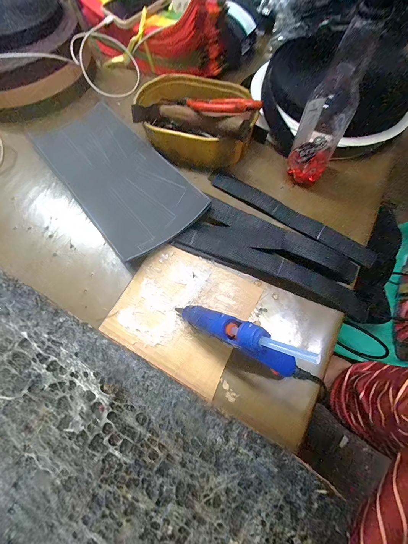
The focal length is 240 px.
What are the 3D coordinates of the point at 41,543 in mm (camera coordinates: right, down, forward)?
(-149, 248, 219)

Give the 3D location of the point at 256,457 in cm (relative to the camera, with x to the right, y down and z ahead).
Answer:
(5.1, 18.3, 23.6)

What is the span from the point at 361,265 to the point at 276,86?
0.542 metres

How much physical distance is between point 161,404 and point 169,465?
0.054 metres

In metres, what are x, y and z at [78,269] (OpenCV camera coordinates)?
(-0.174, -0.003, 0.330)

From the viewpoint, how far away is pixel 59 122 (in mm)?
428

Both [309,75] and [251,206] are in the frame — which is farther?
[309,75]

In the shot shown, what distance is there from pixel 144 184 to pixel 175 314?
0.204 metres

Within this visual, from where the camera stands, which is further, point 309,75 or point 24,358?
point 309,75

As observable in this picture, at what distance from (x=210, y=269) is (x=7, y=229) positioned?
30.9cm

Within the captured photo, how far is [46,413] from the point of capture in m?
0.256

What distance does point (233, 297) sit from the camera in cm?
31.0

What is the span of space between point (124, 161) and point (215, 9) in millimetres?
281

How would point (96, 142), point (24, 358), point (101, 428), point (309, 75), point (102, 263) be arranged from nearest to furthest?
point (101, 428)
point (24, 358)
point (102, 263)
point (96, 142)
point (309, 75)

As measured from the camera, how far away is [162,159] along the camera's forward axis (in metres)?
0.371

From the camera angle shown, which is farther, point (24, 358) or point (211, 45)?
point (211, 45)

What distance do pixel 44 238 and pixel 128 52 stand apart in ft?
1.303

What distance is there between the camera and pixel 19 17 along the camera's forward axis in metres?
0.430

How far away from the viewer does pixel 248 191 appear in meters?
0.365

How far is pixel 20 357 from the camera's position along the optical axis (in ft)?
0.906

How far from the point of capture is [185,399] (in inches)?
10.18

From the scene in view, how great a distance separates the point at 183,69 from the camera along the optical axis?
43.9 cm

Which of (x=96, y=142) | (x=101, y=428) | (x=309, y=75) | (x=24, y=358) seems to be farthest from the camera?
(x=309, y=75)
